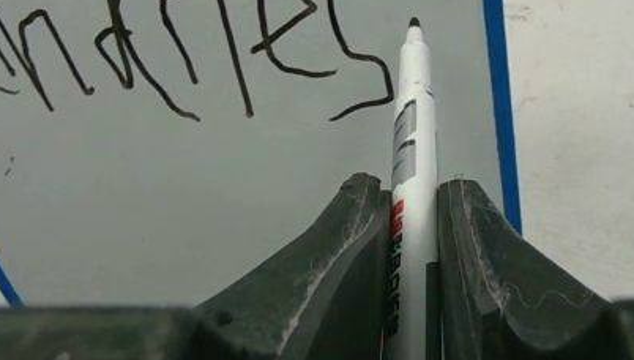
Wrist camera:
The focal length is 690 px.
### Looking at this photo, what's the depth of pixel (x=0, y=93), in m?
0.25 metres

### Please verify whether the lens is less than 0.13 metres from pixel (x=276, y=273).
Yes

